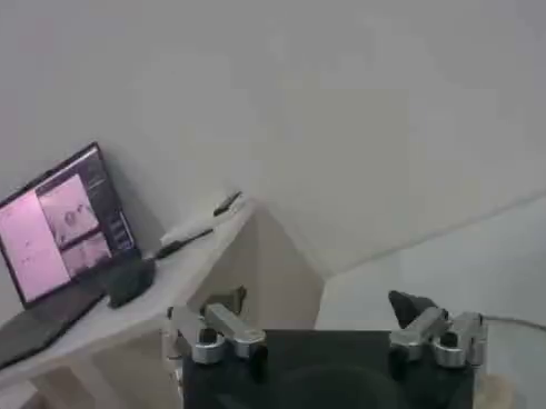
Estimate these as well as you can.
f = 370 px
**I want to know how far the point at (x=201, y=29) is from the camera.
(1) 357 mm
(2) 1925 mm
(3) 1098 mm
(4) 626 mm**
4

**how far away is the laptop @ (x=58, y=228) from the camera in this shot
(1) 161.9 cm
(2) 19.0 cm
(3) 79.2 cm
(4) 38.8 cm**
3

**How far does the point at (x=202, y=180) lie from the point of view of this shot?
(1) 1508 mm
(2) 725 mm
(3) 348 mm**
2

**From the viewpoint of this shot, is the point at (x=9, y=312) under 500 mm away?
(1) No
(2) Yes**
1

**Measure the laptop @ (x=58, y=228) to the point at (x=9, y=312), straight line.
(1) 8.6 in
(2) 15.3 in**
2

